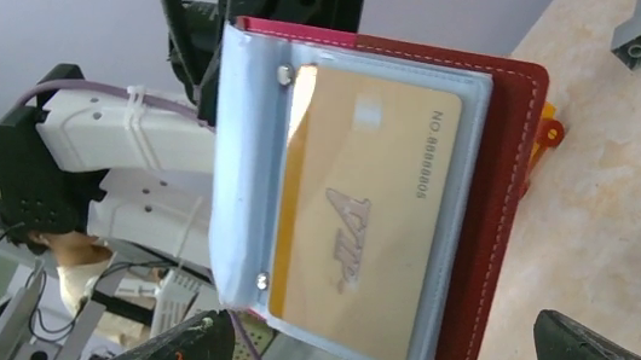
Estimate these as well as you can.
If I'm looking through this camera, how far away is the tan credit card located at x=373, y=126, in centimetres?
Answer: 14.4 cm.
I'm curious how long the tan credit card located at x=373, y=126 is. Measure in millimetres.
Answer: 81 mm.
